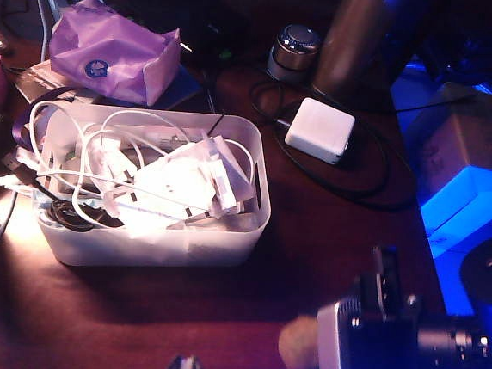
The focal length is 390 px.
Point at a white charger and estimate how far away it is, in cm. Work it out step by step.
Pixel: (321, 129)
Opposite edges: (294, 119), (348, 143)
Span in the image = √((348 − 294)² + (143 − 119)²) = 59 px
Physical span ≈ 7.9 cm
Depth = focal length × physical span / span in the image = 390 × 7.9 / 59 = 52.2 cm
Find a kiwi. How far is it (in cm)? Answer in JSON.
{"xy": [296, 343], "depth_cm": 37.1}
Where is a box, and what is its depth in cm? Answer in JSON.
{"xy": [156, 248], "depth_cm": 38.8}
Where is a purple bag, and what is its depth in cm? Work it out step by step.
Pixel: (113, 52)
Opposite edges: (105, 97), (132, 21)
Span in the image = √((132 − 105)² + (97 − 21)²) = 81 px
Physical span ≈ 9.6 cm
Depth = focal length × physical span / span in the image = 390 × 9.6 / 81 = 46.2 cm
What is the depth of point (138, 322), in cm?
39.3
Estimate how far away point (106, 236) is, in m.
0.359
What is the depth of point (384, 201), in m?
0.522
